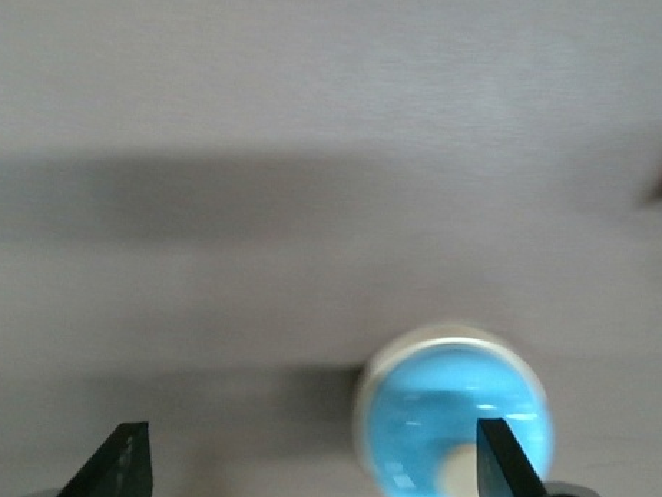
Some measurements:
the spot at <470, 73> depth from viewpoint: 17 cm
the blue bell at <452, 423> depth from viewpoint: 16 cm
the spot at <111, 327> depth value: 19 cm
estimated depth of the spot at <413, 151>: 18 cm
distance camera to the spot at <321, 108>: 18 cm
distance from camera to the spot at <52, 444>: 20 cm
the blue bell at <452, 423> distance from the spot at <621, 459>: 8 cm
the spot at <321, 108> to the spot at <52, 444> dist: 15 cm
